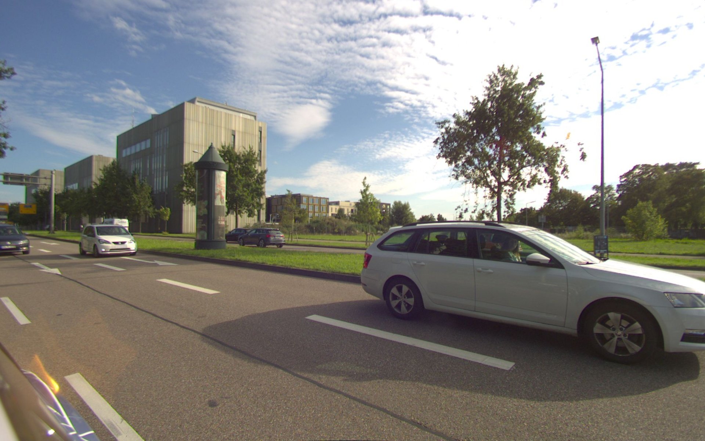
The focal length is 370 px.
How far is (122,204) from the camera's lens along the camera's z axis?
6353 centimetres

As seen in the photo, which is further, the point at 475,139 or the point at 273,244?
the point at 273,244

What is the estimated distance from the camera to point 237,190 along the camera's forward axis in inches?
1604

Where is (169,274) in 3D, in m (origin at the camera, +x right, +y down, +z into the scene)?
(-5.41, 1.63, 11.13)

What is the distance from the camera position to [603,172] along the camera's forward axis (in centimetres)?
1857

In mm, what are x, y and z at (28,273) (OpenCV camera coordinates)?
(-10198, 1692, 11740)

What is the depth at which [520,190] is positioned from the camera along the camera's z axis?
2276cm

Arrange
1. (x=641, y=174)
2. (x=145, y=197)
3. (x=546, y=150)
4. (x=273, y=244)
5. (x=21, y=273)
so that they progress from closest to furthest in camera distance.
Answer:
(x=21, y=273)
(x=546, y=150)
(x=273, y=244)
(x=145, y=197)
(x=641, y=174)

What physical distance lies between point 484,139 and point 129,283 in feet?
65.8

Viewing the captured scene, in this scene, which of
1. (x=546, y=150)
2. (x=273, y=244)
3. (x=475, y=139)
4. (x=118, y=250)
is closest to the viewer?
(x=118, y=250)

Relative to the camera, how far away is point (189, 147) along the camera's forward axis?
67.5 m

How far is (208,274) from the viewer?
1123cm

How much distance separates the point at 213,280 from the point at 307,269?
8.40 feet

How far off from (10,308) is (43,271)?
22.2 feet

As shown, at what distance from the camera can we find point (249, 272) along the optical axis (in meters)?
11.3

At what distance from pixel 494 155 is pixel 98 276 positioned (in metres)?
21.8

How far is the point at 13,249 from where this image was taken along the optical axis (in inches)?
724

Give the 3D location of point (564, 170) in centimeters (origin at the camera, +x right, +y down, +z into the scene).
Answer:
(1175, -255, 1975)

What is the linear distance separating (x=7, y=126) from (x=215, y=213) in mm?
11842

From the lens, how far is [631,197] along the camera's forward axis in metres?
76.0

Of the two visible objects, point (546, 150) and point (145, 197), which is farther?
point (145, 197)

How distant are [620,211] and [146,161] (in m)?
102

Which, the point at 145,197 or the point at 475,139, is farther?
the point at 145,197
